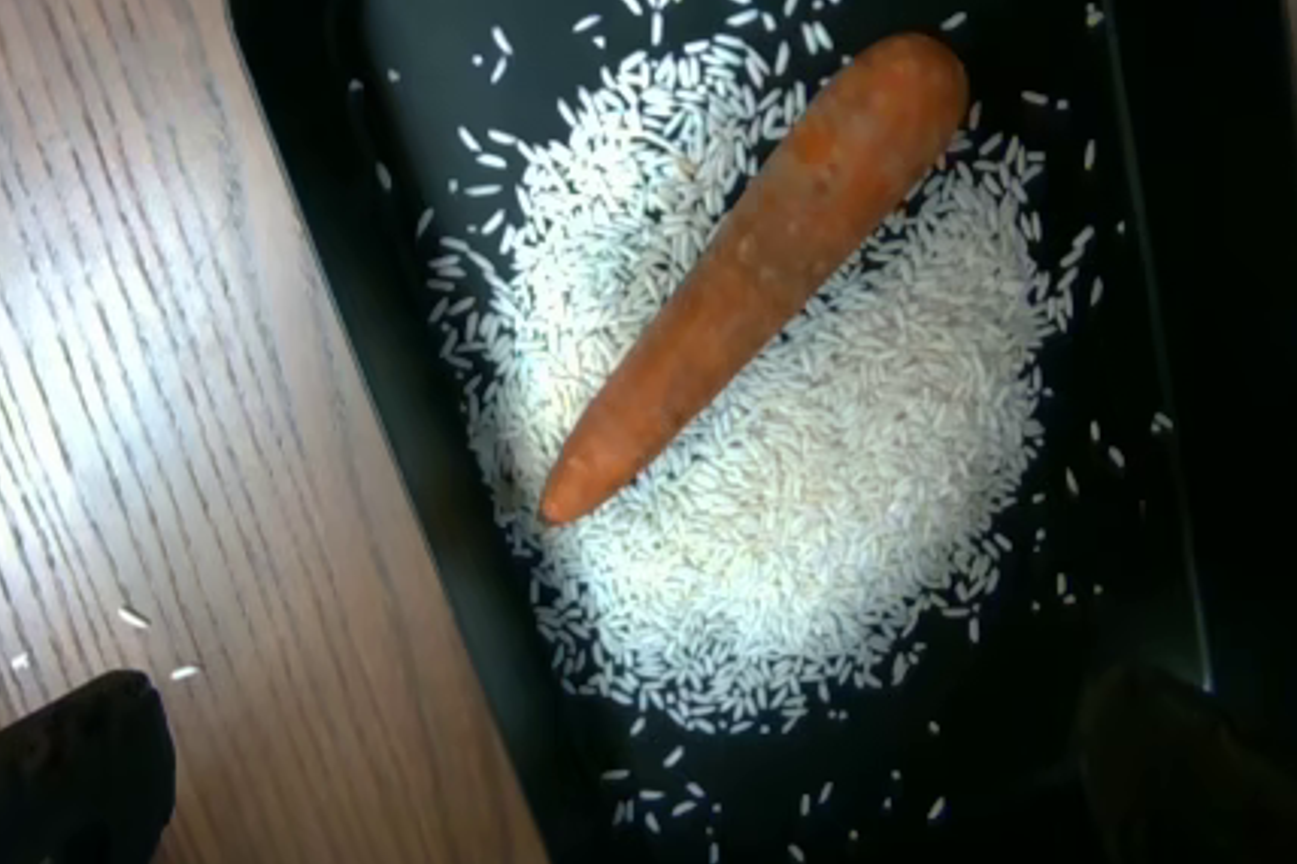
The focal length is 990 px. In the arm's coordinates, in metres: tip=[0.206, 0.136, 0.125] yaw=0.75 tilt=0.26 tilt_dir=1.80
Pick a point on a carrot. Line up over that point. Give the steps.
Carrot: pixel (865, 144)
Where the gripper would land: (537, 384)
Offset right in the image ≈ 0.063 m
Offset up in the image ≈ 0.055 m
Image right, in the arm's axes = (cos(yaw), sin(yaw)) = (cos(0.75), sin(0.75)) = (0.732, 0.682)
Image up, in the arm's axes = (-sin(yaw), cos(yaw)) = (-0.682, 0.732)
Move = offset right * image right + offset up * image up = 0.063 * (0.732, 0.682) + 0.055 * (-0.682, 0.732) = (0.009, 0.083) m
New position = tip + move = (0.206, 0.136) + (0.009, 0.083) = (0.215, 0.219) m
Length of the move = sqrt(0.009^2 + 0.083^2) = 0.083 m
Lined up to begin with (within 0.02 m)? 0.083 >= 0.02, so no
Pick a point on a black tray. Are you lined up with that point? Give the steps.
Black tray: pixel (1207, 550)
Where the gripper would land: (537, 384)
Offset right in the image ≈ 0.172 m
Offset up in the image ≈ -0.046 m
Image right, in the arm's axes = (cos(yaw), sin(yaw)) = (cos(0.75), sin(0.75)) = (0.732, 0.682)
Image up, in the arm's axes = (-sin(yaw), cos(yaw)) = (-0.682, 0.732)
Move = offset right * image right + offset up * image up = 0.172 * (0.732, 0.682) + (-0.046) * (-0.682, 0.732) = (0.157, 0.084) m
New position = tip + move = (0.206, 0.136) + (0.157, 0.084) = (0.363, 0.220) m
Length of the move = sqrt(0.157^2 + 0.084^2) = 0.178 m
Lined up (within 0.02 m)? 0.178 >= 0.02, so no
